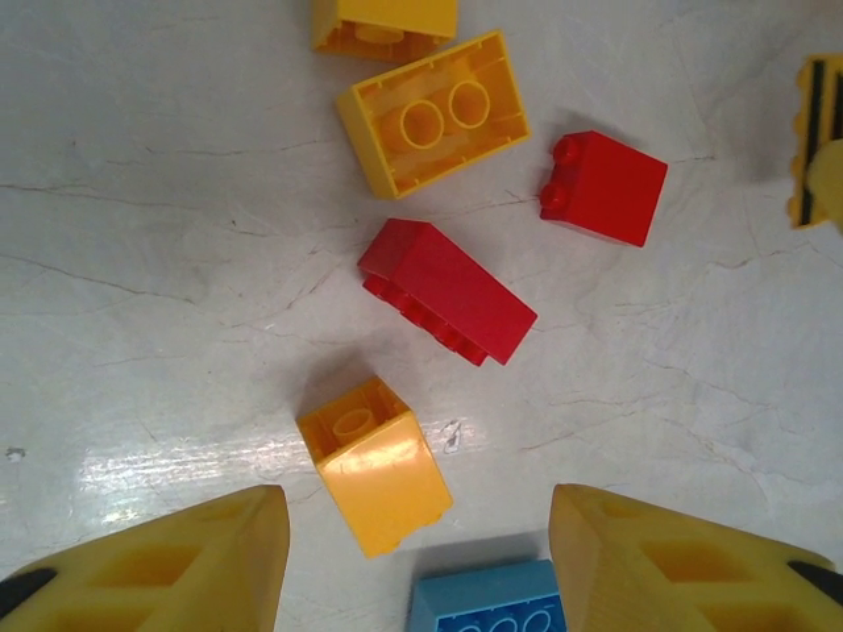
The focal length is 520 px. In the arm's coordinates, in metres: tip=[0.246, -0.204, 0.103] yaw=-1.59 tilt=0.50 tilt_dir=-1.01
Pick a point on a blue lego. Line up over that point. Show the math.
Blue lego: at (514, 598)
Where the gripper would land: (307, 380)
Offset right in the image ~ 0.070 m
Offset up in the image ~ -0.091 m
Image right, in the arm's axes = (cos(yaw), sin(yaw)) = (cos(-1.59), sin(-1.59)) = (-0.019, -1.000)
Image up, in the arm's axes = (-sin(yaw), cos(yaw)) = (1.000, -0.019)
Move = offset right * image right + offset up * image up = 0.070 * (-0.019, -1.000) + (-0.091) * (1.000, -0.019) = (-0.092, -0.068) m
New position = tip + move = (0.246, -0.204) + (-0.092, -0.068) = (0.154, -0.272) m
Length of the move = sqrt((-0.092)**2 + (-0.068)**2) = 0.114 m
Lined up to begin with (within 0.02 m)? 0.114 >= 0.02, so no
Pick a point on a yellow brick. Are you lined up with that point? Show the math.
Yellow brick: at (431, 117)
Where the gripper would land: (307, 380)
Offset right in the image ~ 0.032 m
Offset up in the image ~ 0.080 m
Image right, in the arm's axes = (cos(yaw), sin(yaw)) = (cos(-1.59), sin(-1.59)) = (-0.019, -1.000)
Image up, in the arm's axes = (-sin(yaw), cos(yaw)) = (1.000, -0.019)
Move = offset right * image right + offset up * image up = 0.032 * (-0.019, -1.000) + 0.080 * (1.000, -0.019) = (0.079, -0.034) m
New position = tip + move = (0.246, -0.204) + (0.079, -0.034) = (0.325, -0.238) m
Length of the move = sqrt(0.079**2 + (-0.034)**2) = 0.086 m
Lined up (within 0.02 m)? 0.086 >= 0.02, so no
